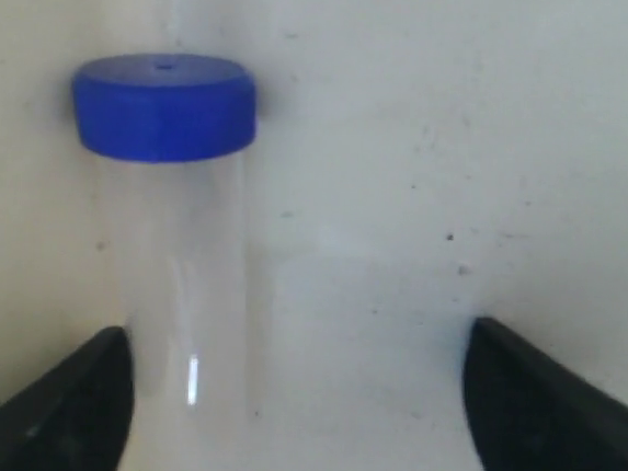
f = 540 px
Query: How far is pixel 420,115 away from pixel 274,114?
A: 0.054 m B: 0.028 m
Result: B
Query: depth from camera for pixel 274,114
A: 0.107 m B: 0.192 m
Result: A
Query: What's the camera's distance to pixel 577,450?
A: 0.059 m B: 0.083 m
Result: B
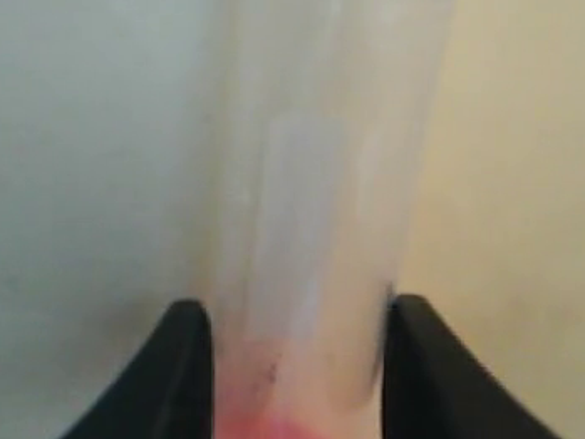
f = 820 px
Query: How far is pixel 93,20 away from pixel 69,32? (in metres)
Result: 0.003 m
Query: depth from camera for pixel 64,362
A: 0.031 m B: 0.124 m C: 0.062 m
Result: B
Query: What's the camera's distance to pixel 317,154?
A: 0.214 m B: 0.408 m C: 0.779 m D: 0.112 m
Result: D
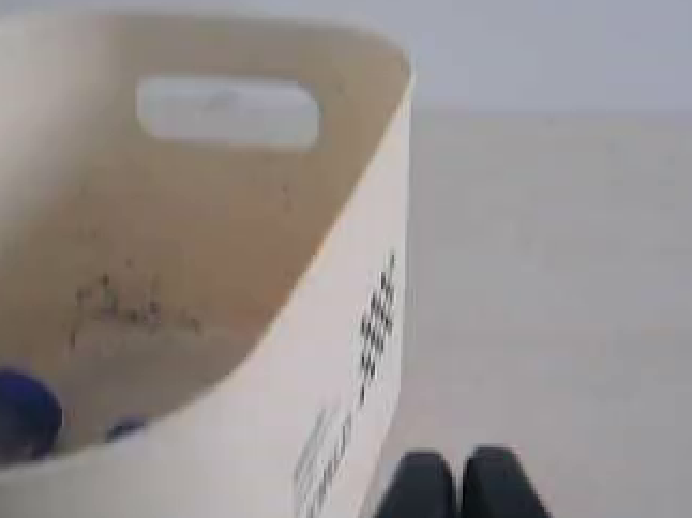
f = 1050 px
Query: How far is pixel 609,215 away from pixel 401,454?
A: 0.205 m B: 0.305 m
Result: A
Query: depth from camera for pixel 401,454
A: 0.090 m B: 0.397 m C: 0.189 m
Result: B
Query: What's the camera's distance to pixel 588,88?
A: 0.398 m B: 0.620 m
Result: B
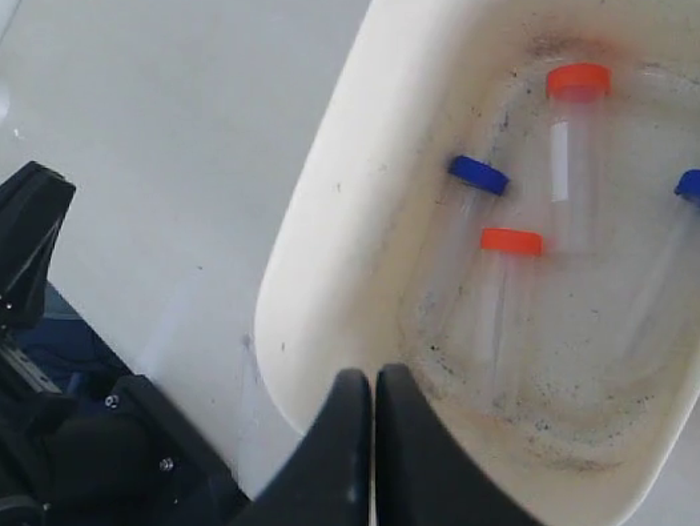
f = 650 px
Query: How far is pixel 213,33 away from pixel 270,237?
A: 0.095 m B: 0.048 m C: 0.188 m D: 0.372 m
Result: C
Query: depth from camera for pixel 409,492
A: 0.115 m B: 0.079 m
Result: B
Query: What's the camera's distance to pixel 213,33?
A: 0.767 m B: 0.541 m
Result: B
